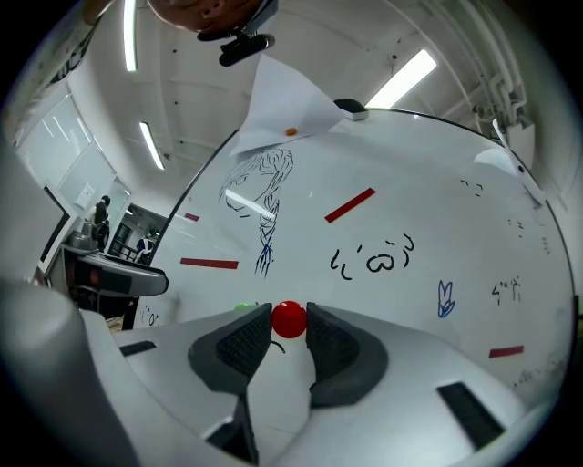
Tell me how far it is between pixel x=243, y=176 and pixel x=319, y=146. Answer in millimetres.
165
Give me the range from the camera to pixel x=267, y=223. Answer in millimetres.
186
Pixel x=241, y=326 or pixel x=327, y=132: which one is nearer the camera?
pixel x=241, y=326
